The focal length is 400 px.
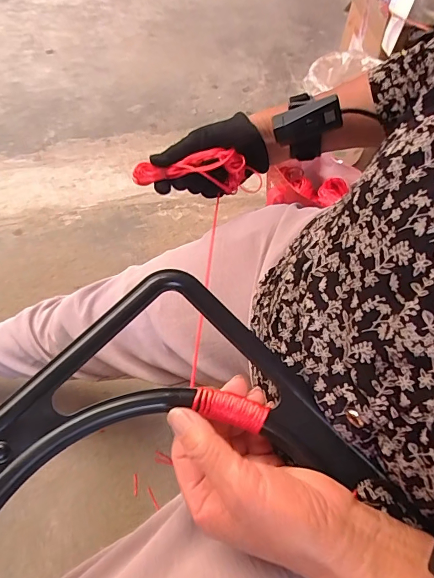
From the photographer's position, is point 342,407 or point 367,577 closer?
point 367,577

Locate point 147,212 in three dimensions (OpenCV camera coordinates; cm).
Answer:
(-19.0, -20.9, 107.6)

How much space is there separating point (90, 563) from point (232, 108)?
1.274 m

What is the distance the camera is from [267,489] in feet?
0.712

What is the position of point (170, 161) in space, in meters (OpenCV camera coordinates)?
(-0.057, -0.154, 0.478)

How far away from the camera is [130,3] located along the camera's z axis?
1553mm

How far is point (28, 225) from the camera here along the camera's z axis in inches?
41.48

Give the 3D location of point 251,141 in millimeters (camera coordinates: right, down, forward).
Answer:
(40, -173, 471)

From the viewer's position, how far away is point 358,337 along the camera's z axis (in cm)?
23.2

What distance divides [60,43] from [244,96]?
2.627 ft

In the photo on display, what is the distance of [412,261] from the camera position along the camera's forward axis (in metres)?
0.202

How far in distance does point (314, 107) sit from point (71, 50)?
145.4 centimetres

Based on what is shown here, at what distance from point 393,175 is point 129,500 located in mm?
724

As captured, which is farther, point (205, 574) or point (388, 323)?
point (205, 574)

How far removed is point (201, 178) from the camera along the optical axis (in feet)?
1.564

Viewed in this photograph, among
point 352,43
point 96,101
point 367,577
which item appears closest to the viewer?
point 367,577

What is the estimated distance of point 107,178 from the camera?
1.158m

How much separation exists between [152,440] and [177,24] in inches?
58.38

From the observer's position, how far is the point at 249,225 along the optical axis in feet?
1.488

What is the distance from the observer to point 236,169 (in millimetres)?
476

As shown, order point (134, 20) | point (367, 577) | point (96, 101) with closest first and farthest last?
point (367, 577), point (96, 101), point (134, 20)

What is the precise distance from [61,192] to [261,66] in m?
0.811

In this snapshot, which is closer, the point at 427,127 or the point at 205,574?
the point at 427,127
